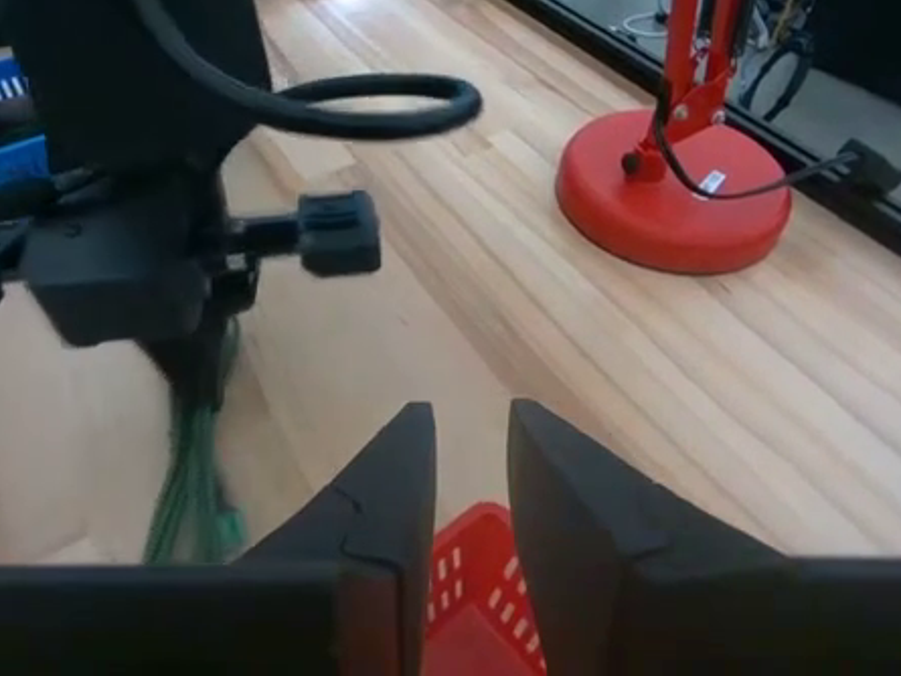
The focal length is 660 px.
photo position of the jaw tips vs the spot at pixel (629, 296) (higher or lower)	Lower.
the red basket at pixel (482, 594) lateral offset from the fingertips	Right: 1.6 centimeters.
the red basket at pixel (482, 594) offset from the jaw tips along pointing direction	10.1 centimeters.
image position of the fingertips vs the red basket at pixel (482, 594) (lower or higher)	Higher.
